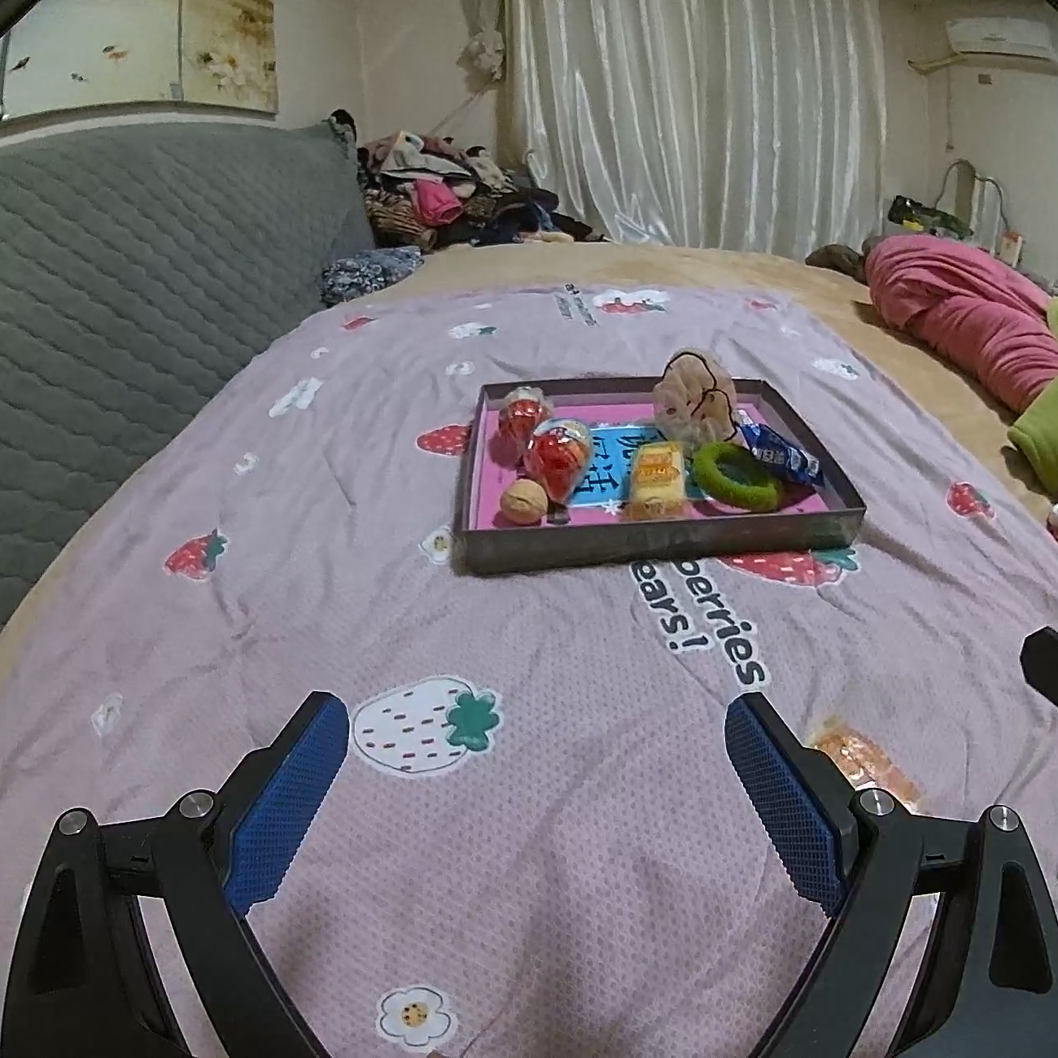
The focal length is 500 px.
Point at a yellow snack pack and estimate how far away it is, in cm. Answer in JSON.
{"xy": [659, 478], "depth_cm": 35.2}
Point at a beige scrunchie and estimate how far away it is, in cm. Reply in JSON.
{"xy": [693, 397], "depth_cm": 42.7}
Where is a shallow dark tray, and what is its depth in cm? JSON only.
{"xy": [663, 544], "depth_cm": 33.9}
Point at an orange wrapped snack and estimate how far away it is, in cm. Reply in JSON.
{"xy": [866, 762], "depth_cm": 18.3}
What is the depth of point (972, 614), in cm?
26.5
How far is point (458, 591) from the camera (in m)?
0.33
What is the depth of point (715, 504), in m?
0.38
